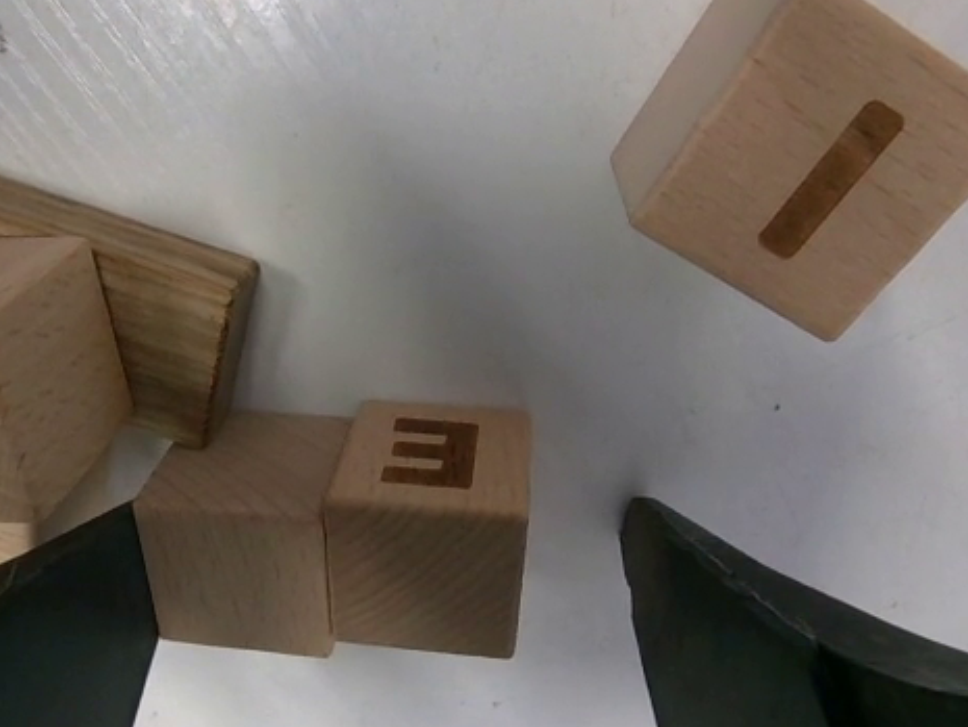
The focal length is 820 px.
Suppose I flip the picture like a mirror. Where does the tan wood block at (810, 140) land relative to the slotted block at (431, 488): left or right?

left

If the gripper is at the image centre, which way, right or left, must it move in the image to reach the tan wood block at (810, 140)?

right

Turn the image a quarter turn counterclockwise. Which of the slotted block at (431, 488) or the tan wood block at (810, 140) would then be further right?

the slotted block

